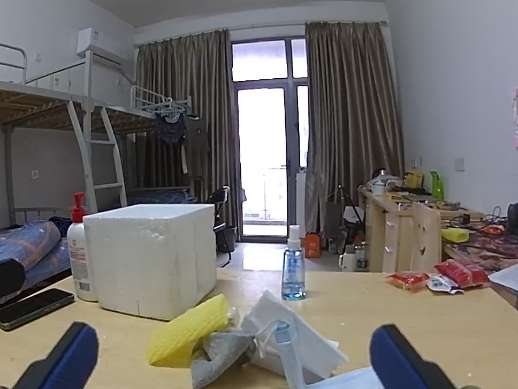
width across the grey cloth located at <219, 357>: 3.9 centimeters.
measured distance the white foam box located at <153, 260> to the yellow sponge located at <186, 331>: 17.1 centimeters.
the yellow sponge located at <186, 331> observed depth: 33.7 centimeters.
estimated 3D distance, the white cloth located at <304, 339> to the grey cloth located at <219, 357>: 8.4 centimeters.
